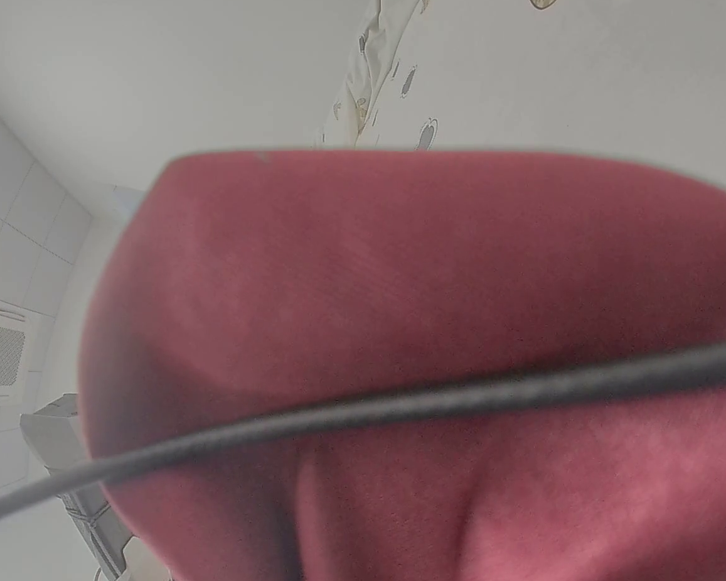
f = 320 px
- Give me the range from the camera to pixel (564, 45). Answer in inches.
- 3.4 inches
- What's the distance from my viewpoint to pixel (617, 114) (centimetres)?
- 6.3 centimetres
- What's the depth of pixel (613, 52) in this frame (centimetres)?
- 6.4 centimetres
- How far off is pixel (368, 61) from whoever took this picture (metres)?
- 0.613 metres
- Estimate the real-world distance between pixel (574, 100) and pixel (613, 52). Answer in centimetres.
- 1.9 centimetres
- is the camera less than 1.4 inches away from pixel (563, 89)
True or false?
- False
